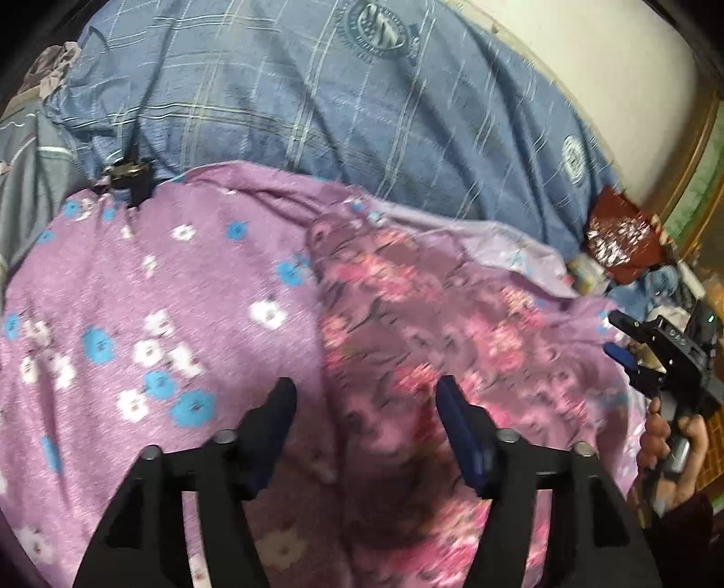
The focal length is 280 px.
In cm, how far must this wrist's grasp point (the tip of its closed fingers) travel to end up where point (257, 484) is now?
7.6

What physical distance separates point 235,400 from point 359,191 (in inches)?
12.05

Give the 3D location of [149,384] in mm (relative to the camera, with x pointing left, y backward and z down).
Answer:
(128, -123, 44)

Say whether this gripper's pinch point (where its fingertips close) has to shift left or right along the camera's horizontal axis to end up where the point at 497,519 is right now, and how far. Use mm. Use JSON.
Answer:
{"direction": "right", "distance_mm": 29}

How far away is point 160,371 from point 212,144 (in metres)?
0.306

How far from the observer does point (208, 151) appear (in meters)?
0.283

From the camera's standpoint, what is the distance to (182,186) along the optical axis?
0.276 m

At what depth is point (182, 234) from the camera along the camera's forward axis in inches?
8.29

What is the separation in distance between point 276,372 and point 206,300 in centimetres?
7.2

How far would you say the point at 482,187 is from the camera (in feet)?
1.460

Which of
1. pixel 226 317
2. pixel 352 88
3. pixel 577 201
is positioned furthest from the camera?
pixel 577 201

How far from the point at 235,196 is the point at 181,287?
17.3 centimetres

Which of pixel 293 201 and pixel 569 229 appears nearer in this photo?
pixel 293 201

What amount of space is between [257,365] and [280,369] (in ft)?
0.048

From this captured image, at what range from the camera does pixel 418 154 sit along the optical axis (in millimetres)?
388

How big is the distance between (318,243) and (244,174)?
0.502 ft

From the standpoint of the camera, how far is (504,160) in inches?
16.91

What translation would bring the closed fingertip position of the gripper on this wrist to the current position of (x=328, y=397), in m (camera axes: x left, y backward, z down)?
(0.022, -0.027, 0.017)

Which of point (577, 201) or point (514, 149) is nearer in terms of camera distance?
point (514, 149)

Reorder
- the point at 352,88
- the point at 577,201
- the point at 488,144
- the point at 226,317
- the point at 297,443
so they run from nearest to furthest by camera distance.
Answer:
the point at 297,443 → the point at 226,317 → the point at 352,88 → the point at 488,144 → the point at 577,201

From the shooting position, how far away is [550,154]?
1.432 ft

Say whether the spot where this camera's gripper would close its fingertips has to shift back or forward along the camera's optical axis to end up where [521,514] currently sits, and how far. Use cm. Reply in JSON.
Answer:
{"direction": "back", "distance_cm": 8.8}

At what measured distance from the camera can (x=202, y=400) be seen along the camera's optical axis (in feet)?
0.439

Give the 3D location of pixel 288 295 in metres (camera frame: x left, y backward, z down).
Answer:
(0.060, -0.210, -0.011)

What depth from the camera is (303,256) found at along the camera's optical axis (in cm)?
25.0

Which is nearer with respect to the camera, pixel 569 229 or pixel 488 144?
pixel 488 144

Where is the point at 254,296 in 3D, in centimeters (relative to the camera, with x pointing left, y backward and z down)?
(8.3, -19.6, -1.0)
